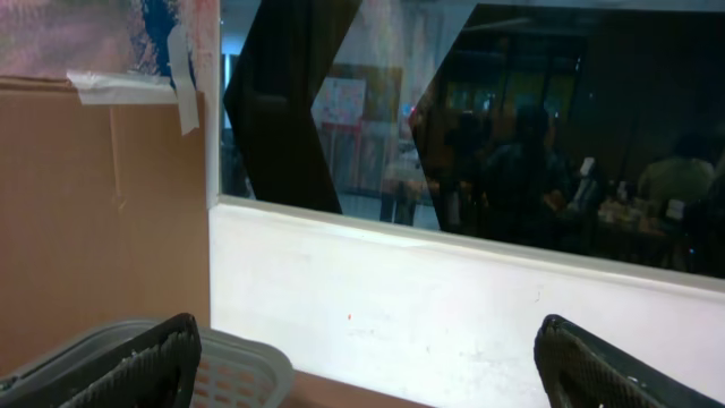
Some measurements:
Let me know the depth of the spot at (241, 30). Reply in plain English. -> Around 30.1 in.
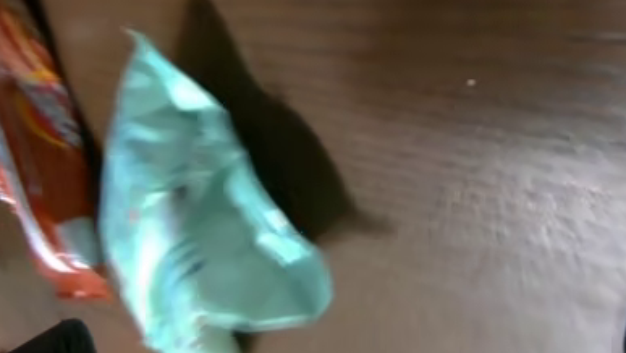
Let me know the depth of the spot at (199, 193). Reply in plain English. -> Around 5.4 in.
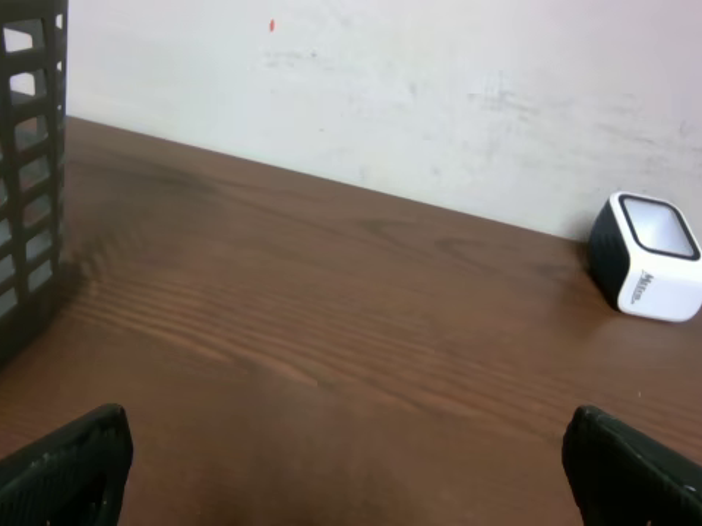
Let me know the depth of the spot at (284, 503). Reply in plain English. -> Around 9.7 in.
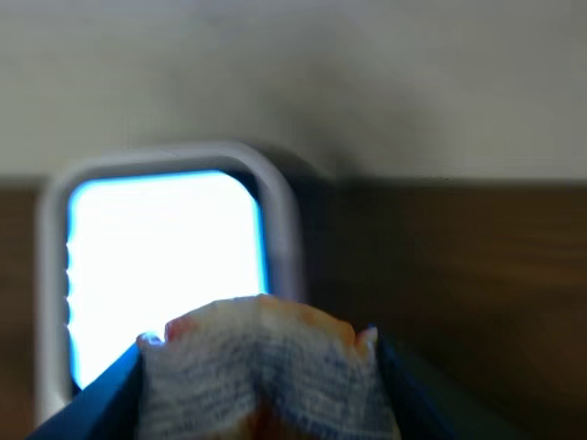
Let me know the depth of the spot at (133, 185). Reply in plain English. -> Around 5.4 in.
